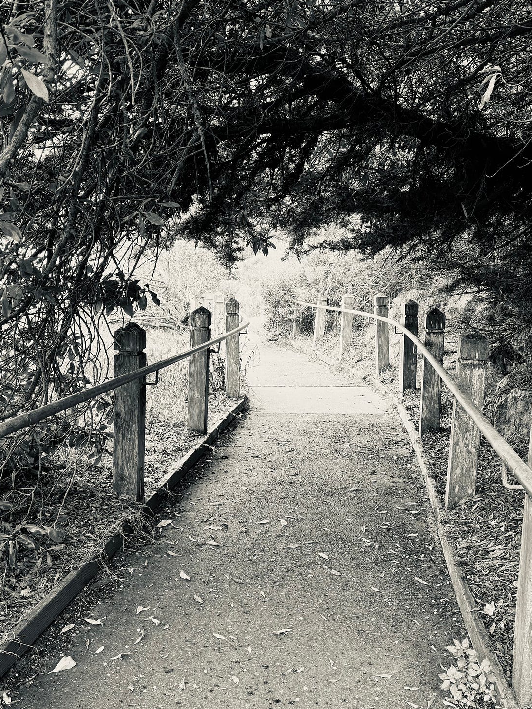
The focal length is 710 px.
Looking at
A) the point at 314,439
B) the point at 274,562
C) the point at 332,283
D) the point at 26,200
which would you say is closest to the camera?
the point at 26,200

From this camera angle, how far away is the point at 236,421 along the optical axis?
28.7 feet

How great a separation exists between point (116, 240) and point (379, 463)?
3.80 metres

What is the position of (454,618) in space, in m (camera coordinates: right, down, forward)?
(1.03, 1.44, 3.89)

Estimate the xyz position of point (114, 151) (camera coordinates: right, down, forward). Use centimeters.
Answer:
(-84, -112, 388)

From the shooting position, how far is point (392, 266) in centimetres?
1326

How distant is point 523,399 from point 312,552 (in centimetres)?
272

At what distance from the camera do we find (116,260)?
172 inches

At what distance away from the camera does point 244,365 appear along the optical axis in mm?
14423

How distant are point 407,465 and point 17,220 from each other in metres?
4.50

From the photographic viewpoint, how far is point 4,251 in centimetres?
353

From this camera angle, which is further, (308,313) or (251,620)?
(308,313)

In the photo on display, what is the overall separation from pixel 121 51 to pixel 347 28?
1.37m

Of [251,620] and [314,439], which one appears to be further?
[314,439]

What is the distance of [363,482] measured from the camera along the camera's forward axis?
21.0 ft

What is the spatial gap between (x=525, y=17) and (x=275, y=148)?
1833mm

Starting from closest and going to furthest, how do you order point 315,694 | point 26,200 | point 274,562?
point 315,694, point 26,200, point 274,562

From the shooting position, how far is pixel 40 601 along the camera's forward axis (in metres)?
3.68

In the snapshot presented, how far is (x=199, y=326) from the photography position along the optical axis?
23.1ft

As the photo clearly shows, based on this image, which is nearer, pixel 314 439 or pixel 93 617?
pixel 93 617

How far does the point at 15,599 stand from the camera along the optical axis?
3708mm

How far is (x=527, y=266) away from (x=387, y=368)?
762 cm

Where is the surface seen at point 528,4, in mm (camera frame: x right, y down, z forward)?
(1712, -2283, 4667)
